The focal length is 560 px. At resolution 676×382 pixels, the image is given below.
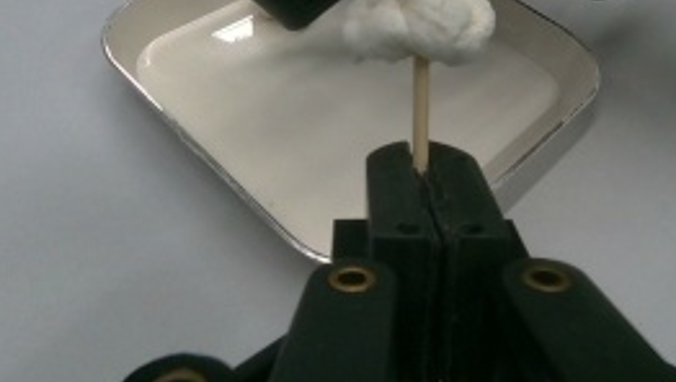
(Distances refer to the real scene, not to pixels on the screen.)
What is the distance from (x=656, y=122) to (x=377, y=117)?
4.63 inches

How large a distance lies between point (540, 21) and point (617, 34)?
5.6cm

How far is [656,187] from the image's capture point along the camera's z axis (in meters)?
0.205

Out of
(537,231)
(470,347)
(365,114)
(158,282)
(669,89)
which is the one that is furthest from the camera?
(669,89)

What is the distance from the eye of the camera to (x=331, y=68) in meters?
0.225

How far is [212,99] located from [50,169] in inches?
2.35

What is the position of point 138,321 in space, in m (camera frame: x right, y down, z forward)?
(-0.056, 0.036, 0.162)

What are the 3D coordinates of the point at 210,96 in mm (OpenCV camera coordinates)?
(-48, -36, 211)

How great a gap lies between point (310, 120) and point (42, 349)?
0.365 feet

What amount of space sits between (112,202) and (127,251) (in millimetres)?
20

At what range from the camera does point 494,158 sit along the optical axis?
0.204 m

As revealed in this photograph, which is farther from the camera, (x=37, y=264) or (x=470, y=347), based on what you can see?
(x=37, y=264)

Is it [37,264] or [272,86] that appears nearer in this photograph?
[37,264]

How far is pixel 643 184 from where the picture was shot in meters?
0.205

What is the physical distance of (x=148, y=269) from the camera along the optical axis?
171 millimetres

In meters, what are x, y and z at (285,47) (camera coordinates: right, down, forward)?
(-0.022, -0.060, 0.230)

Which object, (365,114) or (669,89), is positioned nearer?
(365,114)

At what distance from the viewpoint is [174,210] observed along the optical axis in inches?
7.24

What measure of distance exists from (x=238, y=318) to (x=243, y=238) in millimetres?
26

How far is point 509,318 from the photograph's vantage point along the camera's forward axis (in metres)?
0.068

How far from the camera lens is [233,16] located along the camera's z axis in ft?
0.783

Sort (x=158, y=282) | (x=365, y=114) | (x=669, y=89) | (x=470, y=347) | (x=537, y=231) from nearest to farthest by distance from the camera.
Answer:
1. (x=470, y=347)
2. (x=158, y=282)
3. (x=537, y=231)
4. (x=365, y=114)
5. (x=669, y=89)

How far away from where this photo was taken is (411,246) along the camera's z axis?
0.080 metres
